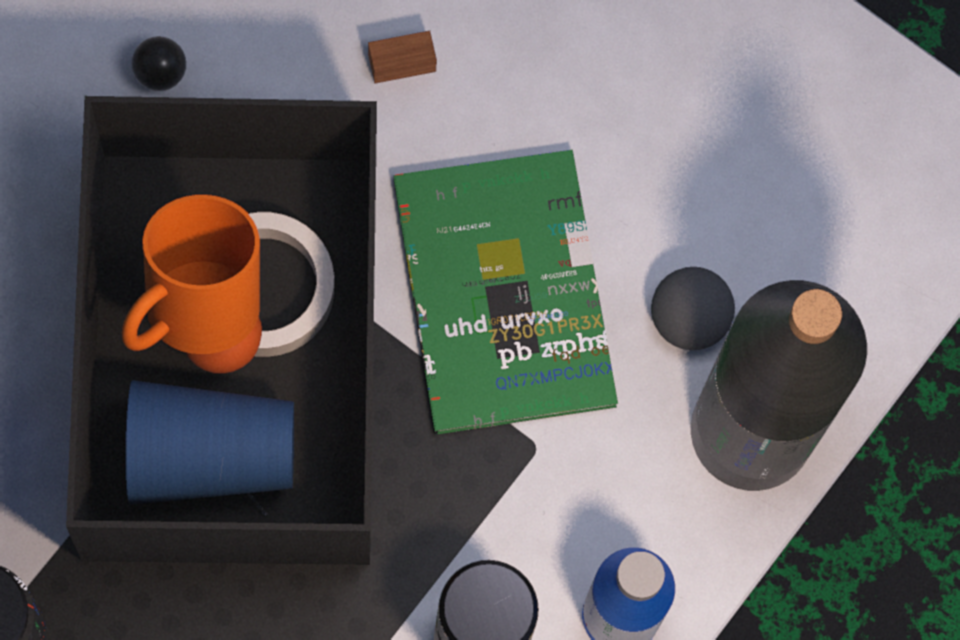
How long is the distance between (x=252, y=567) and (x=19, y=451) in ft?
0.603

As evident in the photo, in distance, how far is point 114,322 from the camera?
6.969 ft

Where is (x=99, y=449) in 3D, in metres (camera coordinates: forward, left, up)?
(2.099, 0.267, -0.091)

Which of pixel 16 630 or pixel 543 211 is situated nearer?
pixel 16 630

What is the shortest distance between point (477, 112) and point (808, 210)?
0.251 meters

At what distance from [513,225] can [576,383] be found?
0.408 ft

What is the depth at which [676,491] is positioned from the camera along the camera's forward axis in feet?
6.927

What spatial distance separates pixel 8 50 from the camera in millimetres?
2179

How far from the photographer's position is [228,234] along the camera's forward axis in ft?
6.667

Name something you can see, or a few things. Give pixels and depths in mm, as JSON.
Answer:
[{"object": "bottle", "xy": [628, 596], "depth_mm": 1942}]

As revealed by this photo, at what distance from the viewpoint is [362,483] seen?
210.0cm

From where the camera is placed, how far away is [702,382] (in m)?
2.133

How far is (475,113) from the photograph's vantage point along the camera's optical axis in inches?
85.84

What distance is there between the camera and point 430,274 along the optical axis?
2133 millimetres

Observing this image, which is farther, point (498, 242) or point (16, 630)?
point (498, 242)

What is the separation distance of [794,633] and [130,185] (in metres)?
0.971

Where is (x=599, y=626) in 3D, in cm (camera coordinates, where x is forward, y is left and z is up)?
(202.0, -8.1, -20.7)
